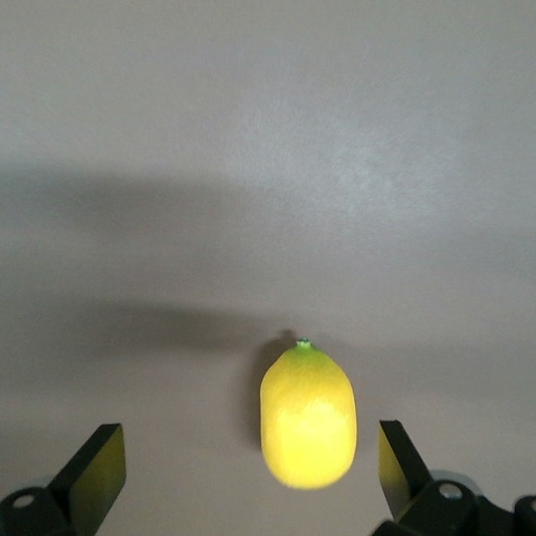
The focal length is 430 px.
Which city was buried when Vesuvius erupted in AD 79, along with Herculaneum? Pompeii was buried along with Herculaneum in that eruption.
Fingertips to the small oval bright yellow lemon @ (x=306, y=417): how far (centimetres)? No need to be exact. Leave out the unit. 8
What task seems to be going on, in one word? Grasping
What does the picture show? A yellow lemon with a green tip sits on a plain grey surface between two black gripper fingers.
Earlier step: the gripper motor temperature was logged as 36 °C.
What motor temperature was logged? The gripper motor temperature was logged as 36 °C.
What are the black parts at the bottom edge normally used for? Gripping and holding objects.
